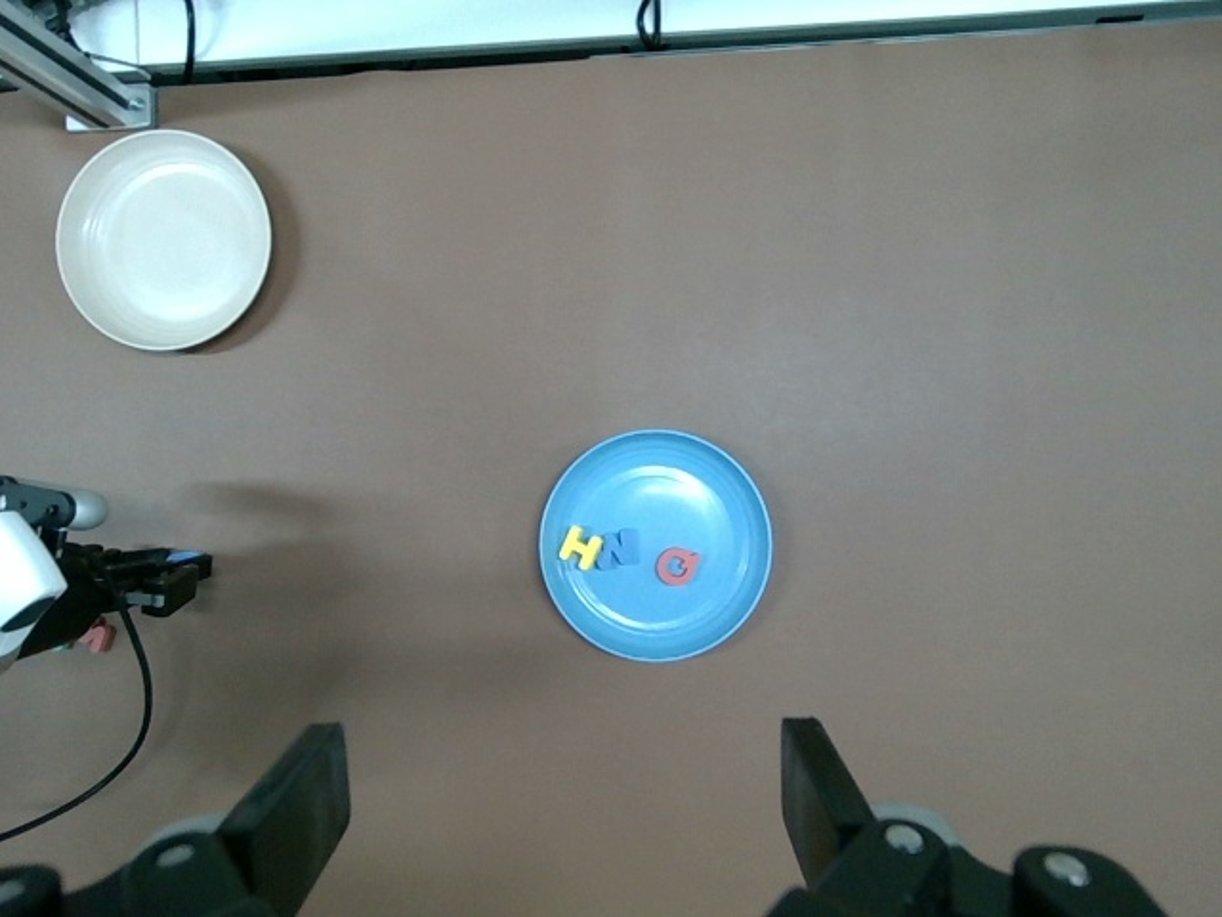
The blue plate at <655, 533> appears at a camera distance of 648 millimetres.
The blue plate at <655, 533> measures 196 millimetres across.
